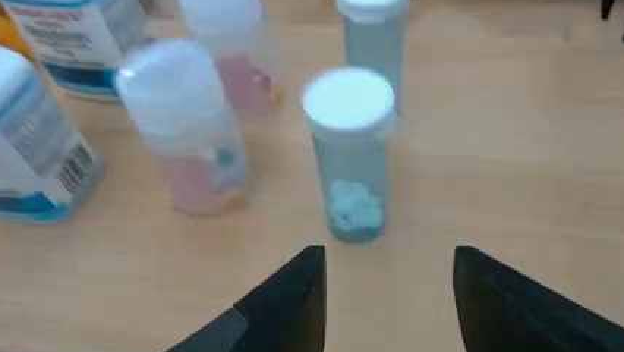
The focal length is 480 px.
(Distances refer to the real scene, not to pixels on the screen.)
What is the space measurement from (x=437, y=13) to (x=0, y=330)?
18.93 inches

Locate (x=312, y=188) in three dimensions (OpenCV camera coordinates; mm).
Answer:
(1, 5, 190)

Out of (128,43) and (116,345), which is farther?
(128,43)

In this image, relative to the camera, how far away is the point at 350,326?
15.0 centimetres

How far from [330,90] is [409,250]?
6.5cm

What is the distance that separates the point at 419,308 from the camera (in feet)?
0.496

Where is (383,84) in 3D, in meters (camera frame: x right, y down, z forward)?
(0.021, -0.026, 0.137)

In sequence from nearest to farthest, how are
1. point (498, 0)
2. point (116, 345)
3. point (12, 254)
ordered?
point (116, 345) → point (12, 254) → point (498, 0)

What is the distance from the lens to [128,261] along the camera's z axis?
177 mm

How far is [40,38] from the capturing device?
21.9 cm

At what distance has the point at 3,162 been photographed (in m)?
0.167

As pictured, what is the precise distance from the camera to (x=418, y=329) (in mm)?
147

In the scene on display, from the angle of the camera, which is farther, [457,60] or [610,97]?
[457,60]

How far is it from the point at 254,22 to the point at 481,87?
0.353ft

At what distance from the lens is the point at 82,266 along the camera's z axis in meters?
0.178

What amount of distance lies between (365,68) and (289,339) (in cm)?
13.9

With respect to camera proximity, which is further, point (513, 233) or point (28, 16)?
point (28, 16)

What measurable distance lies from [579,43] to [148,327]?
9.27 inches

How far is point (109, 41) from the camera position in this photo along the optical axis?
21.4 cm

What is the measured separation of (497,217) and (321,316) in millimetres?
101

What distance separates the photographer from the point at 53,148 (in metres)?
0.182

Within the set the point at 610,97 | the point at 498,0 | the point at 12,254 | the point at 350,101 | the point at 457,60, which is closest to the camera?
the point at 350,101

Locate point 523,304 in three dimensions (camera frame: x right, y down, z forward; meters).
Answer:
(0.034, 0.020, 0.072)
